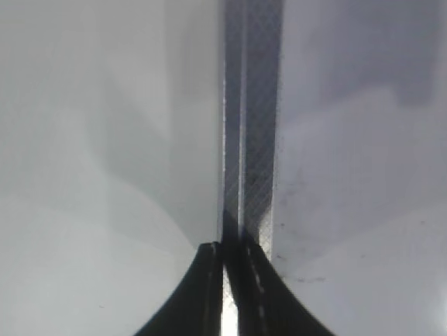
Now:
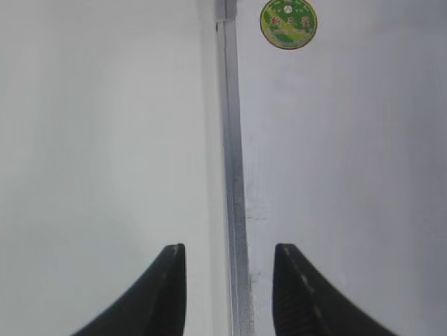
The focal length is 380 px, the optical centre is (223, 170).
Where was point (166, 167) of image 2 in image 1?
[73, 117]
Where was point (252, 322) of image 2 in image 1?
out of view
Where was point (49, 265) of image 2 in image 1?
out of view
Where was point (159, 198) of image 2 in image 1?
[56, 200]
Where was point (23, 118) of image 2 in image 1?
out of view
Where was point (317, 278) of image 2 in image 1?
on the gripper
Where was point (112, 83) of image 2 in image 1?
out of view
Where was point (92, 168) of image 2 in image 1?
out of view
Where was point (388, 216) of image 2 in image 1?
out of view
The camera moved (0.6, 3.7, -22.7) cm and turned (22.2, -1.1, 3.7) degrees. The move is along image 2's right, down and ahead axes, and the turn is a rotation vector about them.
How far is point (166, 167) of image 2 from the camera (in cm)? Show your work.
Match in image 1: (73, 117)
Lens distortion: small
With the camera's turn undone = (73, 117) rotated by (-22.2, 1.1, -3.7) degrees = (79, 276)
Shift in y = 276 − 167 = 109 px
Pixels from centre = 276 − 170 = 106 px
Depth = (focal length × move down − pixels from centre × move ahead) ÷ shift = (380 × 3.7 − 106 × (-22.7)) ÷ 109 = (1406 − (-2406.2)) ÷ 109 = 3812.2 ÷ 109 = 35.0 cm
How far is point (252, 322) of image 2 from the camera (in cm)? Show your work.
Match in image 1: out of view, so can't triangulate
Depth by eye ≈ 33.3 cm
